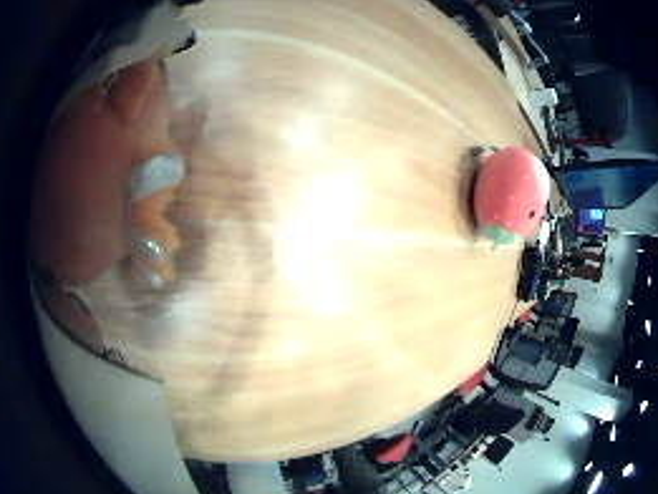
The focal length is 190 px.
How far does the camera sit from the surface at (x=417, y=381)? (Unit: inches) approx. 9 inches
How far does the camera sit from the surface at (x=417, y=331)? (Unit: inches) approx. 8 inches
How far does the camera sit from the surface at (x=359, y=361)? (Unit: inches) approx. 7 inches
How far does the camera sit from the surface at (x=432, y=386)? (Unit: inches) approx. 10 inches
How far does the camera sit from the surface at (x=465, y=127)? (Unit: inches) approx. 7 inches
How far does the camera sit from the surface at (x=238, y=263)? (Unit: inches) approx. 5 inches
